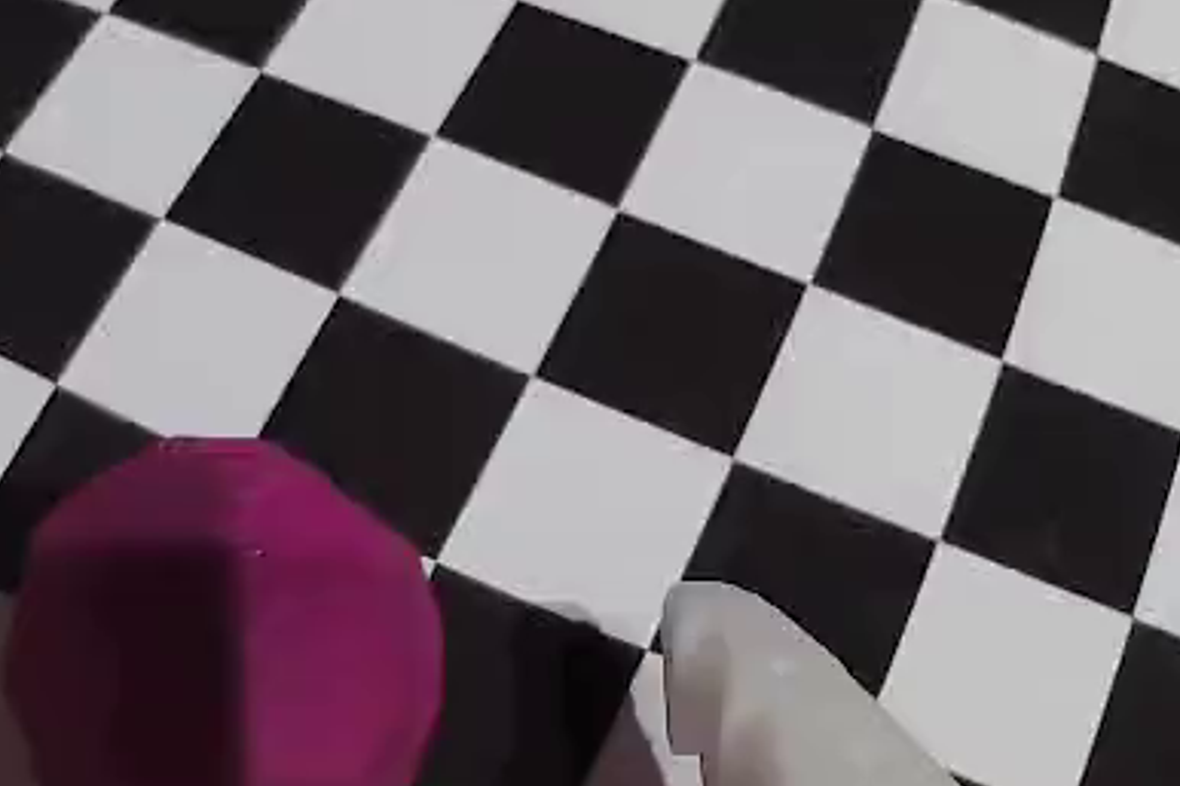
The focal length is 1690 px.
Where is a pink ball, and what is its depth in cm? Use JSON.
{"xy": [224, 668], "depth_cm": 11.2}
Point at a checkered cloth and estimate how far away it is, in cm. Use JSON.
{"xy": [787, 148], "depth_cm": 16.7}
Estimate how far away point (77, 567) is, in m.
0.116
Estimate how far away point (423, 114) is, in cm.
17.0
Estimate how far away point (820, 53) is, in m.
0.173
